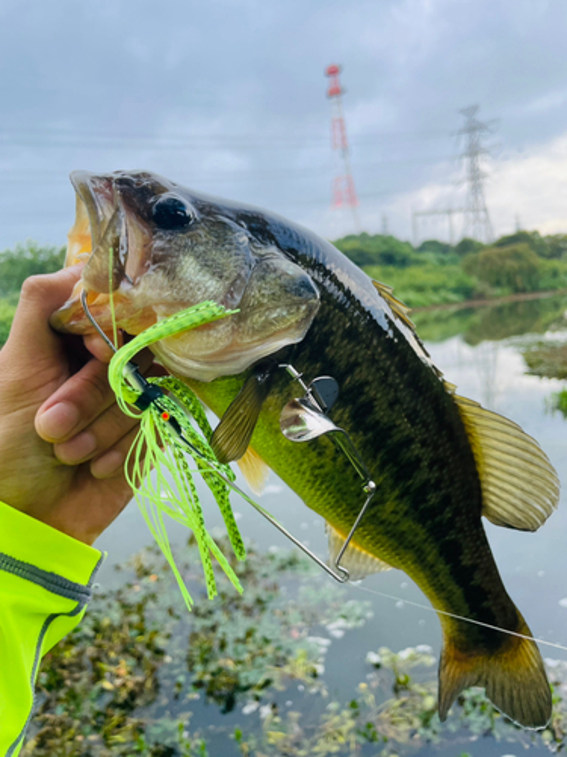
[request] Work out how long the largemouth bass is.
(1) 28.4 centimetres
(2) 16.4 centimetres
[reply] 1
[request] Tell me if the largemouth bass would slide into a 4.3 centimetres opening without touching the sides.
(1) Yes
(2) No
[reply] 2
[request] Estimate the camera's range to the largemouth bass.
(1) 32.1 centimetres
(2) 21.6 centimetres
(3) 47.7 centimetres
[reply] 1
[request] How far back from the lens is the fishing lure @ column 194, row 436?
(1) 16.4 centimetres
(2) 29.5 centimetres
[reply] 2
